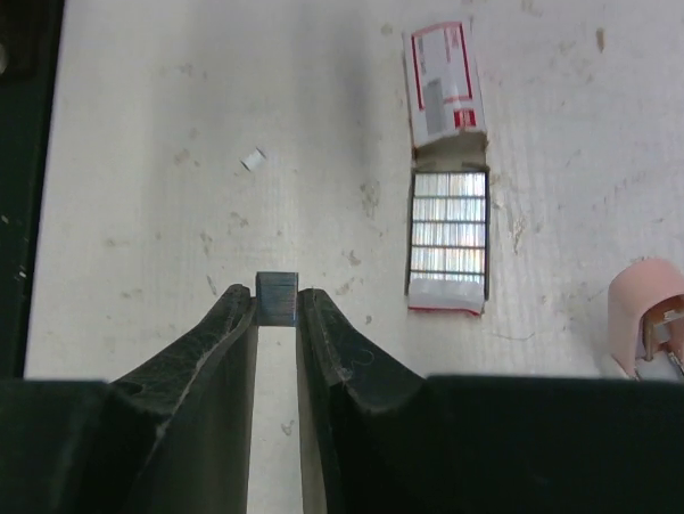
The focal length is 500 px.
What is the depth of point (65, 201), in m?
0.336
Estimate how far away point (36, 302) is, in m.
0.326
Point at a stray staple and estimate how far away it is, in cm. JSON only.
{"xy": [254, 161], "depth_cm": 29.7}
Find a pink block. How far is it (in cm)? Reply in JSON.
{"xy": [648, 303], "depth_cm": 16.1}
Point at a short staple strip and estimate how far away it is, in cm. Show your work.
Location: (277, 285)
Edges: (276, 271), (276, 326)
Apparent size = 326 - 271 = 55 px
Physical size ≈ 1.7 cm
Distance from the camera = focal length × physical size / apparent size = 500 × 1.7 / 55 = 15.5 cm
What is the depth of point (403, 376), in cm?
8.2
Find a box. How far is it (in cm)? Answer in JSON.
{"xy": [448, 241], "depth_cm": 24.6}
